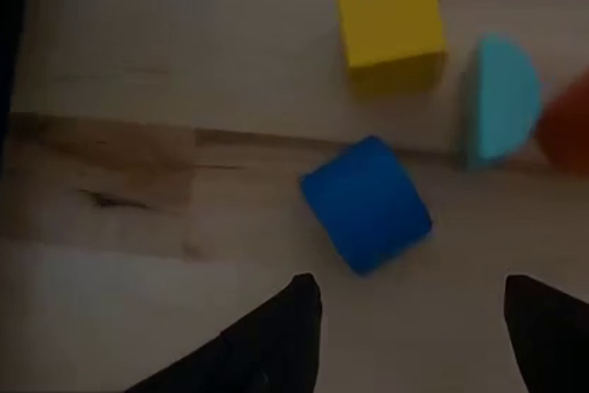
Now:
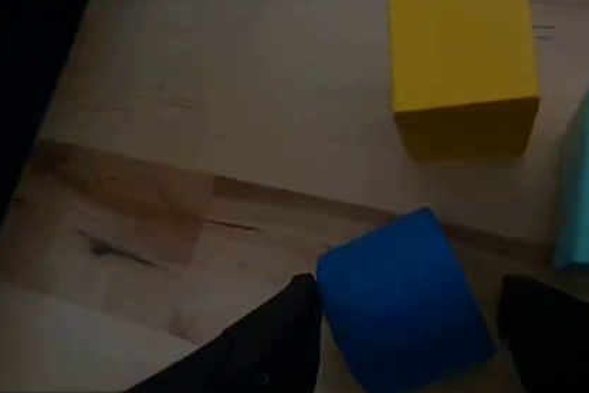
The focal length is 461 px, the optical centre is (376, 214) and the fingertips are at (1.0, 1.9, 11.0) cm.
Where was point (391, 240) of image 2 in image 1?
[354, 164]
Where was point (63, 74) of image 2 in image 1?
[23, 52]
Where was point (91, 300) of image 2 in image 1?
[104, 244]
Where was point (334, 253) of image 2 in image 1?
[311, 178]
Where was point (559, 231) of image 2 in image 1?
[467, 144]
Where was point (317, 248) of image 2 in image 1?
[294, 177]
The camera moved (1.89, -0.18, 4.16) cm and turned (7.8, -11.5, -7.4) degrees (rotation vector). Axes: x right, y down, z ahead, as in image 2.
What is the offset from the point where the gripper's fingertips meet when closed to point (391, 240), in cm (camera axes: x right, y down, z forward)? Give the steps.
In image 1: (354, 164)
Lens distortion: small
Without the rotation = (354, 164) rotated by (-7.8, 11.5, 7.4) degrees = (449, 230)
Disparity in x = 449 − 391 = 58 px
Pixels from centre = 449 − 376 = 73 px
Depth = (focal length × move right − pixels from centre × move ahead) ÷ disparity = (461 × 1.89 − 73 × 4.16) ÷ 58 = (871.29 − 303.68) ÷ 58 = 567.61 ÷ 58 = 9.8 cm
Right of the camera = (x − centre x) × depth ÷ focal length = (391 − 376) × 9.8 ÷ 461 = 0.3 cm
Down from the camera = (y − centre y) × depth ÷ focal length = (240 − 214) × 9.8 ÷ 461 = 0.6 cm
Offset = (right, down, depth) − fingertips = (0.3, 0.6, 9.8) − (1.0, 1.9, 11.0) = (-0.7, -1.3, -1.2) cm
Would closing now pinch that exact spot? maybe
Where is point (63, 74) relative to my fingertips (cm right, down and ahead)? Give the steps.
In image 1: (23, 52)
Lens distortion: small
Without the rotation = (23, 52) rotated by (-7.8, 11.5, 7.4) degrees = (177, 102)
Disparity in x = 177 − 63 = 114 px
Pixels from centre = 177 − 376 = -199 px
Depth = (focal length × move right − pixels from centre × move ahead) ÷ disparity = (461 × 1.89 − (-199) × 4.16) ÷ 114 = (871.29 − (-827.84)) ÷ 114 = 1699.13 ÷ 114 = 14.9 cm
Right of the camera ≈ -10.3 cm
Down from the camera ≈ -4.6 cm
Offset = (right, down, depth) − fingertips = (-10.3, -4.6, 14.9) − (1.0, 1.9, 11.0) = (-11.3, -6.5, 3.9) cm
Would closing now pinch that exact spot? no
